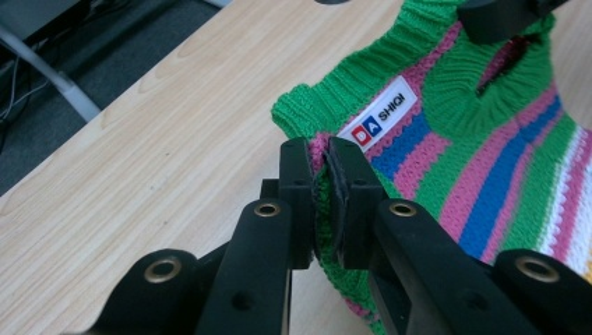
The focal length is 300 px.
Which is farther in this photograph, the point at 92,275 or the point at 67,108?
the point at 67,108

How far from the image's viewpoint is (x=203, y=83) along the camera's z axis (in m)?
0.25

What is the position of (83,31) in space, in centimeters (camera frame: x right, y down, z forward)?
(-105.1, -67.3, 148.2)

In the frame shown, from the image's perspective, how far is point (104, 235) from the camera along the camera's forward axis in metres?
0.20

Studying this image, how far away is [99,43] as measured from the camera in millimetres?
1410

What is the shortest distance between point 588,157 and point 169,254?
0.21 metres

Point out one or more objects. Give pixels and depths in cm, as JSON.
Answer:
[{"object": "white label", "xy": [380, 115], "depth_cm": 13.3}]

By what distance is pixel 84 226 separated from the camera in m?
0.20

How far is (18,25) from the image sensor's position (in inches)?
41.51

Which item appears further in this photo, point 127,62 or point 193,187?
point 127,62

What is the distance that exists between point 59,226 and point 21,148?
1.32 metres

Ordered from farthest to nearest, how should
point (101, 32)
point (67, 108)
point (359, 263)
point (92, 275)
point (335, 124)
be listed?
point (101, 32), point (67, 108), point (92, 275), point (335, 124), point (359, 263)

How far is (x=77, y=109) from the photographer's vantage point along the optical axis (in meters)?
1.20

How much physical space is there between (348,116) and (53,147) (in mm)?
1390

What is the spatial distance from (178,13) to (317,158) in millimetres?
1610

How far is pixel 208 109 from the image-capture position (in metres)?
0.24

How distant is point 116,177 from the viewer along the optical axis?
0.720 ft

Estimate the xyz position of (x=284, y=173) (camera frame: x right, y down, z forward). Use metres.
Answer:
(-0.003, 0.002, 0.084)
